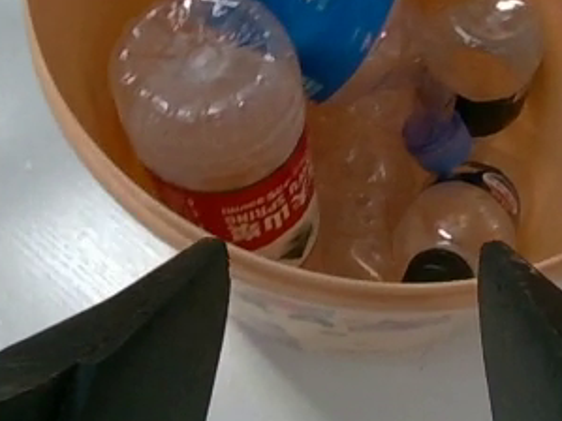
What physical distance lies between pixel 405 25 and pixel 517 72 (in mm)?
84

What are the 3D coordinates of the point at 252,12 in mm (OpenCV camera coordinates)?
(-9, -66, 244)

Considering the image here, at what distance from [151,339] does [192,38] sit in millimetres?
156

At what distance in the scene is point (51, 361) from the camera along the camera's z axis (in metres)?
0.090

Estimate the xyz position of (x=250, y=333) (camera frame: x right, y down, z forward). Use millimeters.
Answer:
(-16, 70, 435)

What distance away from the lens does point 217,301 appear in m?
0.145

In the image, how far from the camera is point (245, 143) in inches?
9.48

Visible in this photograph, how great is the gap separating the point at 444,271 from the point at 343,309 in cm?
12.5

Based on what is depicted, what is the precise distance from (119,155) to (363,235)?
172 mm

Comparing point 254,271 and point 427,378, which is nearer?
point 254,271

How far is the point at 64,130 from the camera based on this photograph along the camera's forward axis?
0.730 ft

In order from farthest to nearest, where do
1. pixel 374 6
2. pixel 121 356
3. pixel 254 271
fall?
pixel 374 6
pixel 254 271
pixel 121 356

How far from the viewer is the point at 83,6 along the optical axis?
264mm

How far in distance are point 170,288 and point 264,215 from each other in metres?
0.156

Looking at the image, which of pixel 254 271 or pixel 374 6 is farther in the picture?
pixel 374 6

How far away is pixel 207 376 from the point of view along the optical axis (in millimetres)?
138

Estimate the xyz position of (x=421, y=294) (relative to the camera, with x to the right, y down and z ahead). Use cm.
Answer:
(3.8, 2.2, 19.8)

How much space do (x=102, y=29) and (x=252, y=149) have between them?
0.079 meters

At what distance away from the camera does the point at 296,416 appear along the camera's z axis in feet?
1.376

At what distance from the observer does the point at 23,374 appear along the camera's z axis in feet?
0.279

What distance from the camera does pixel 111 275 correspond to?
1.473 ft

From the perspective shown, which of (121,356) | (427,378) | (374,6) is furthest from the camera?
(427,378)

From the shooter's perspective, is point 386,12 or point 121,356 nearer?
point 121,356
